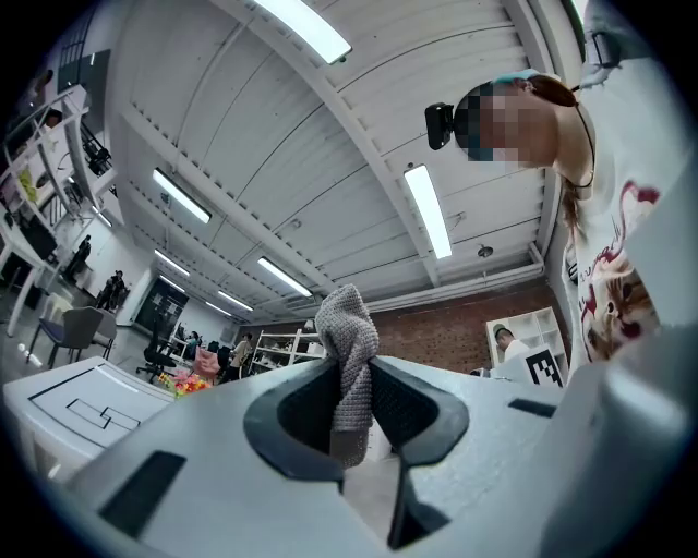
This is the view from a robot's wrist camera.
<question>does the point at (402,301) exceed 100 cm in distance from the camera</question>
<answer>Yes.</answer>
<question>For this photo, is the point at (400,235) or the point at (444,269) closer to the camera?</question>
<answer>The point at (400,235).</answer>
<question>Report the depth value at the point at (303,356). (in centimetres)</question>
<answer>Approx. 361 cm.</answer>
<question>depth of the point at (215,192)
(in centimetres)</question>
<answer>Approx. 184 cm.</answer>
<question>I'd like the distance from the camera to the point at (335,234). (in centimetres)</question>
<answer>Approx. 248 cm.</answer>
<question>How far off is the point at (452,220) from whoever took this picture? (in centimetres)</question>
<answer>Approx. 192 cm.</answer>
